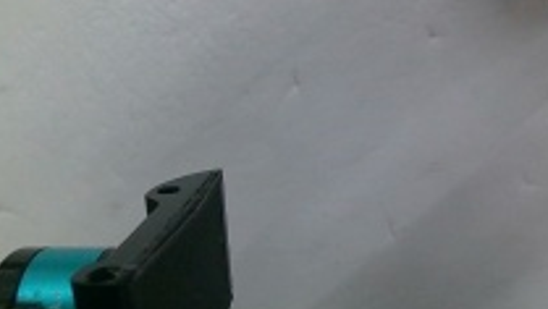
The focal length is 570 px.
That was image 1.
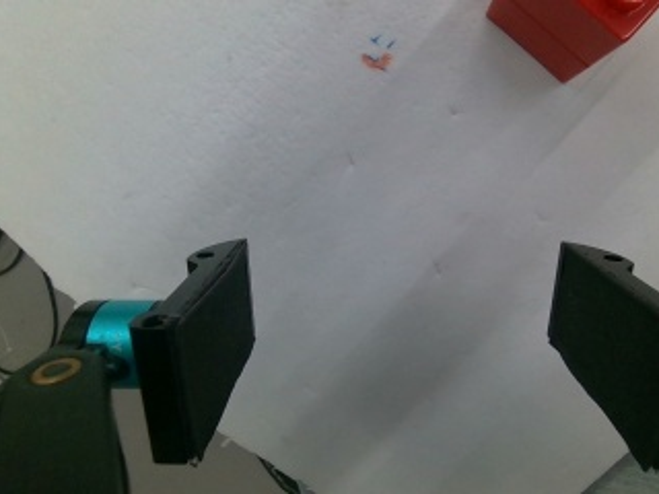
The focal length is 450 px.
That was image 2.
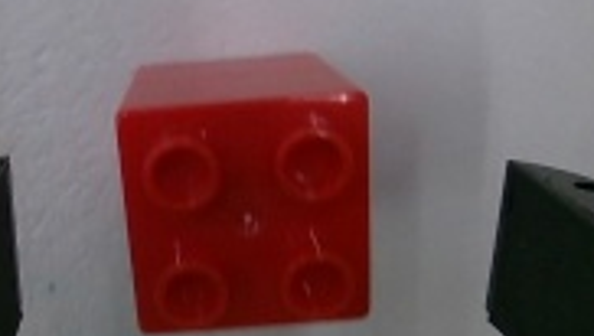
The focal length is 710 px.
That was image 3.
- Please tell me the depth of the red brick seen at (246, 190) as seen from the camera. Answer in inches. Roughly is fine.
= 4
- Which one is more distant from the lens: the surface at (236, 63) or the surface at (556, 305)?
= surface at (236, 63)
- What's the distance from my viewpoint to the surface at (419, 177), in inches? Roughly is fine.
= 5
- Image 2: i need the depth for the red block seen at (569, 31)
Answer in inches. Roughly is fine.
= 4
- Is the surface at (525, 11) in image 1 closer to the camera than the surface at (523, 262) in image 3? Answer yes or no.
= No
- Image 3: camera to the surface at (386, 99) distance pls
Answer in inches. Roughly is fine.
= 5
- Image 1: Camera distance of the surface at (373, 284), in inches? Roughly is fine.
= 6
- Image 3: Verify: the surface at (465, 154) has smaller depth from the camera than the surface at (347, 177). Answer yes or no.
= No
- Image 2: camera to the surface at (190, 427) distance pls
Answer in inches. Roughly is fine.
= 3
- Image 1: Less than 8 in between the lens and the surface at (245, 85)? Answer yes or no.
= Yes
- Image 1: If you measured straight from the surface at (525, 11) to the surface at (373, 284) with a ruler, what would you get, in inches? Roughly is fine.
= 3
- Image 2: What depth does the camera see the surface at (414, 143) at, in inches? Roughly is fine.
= 5
